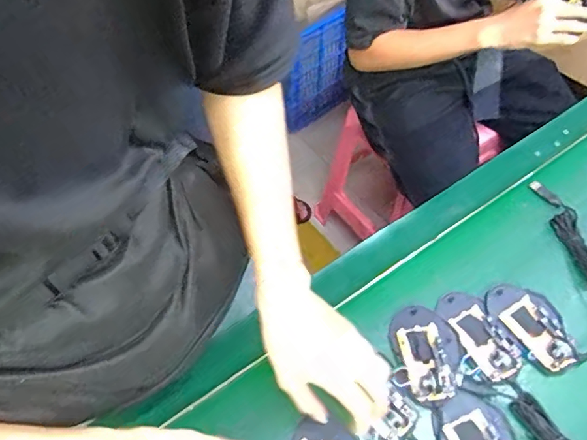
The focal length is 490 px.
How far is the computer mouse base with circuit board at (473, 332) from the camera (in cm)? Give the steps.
Edges: (449, 293), (513, 379)
Actual span ≈ 12.1 cm
Span in the image = √((513 - 449)² + (379 - 293)²) = 107 px
Depth = focal length × actual span / span in the image = 490 × 12.1 / 107 = 55.4 cm
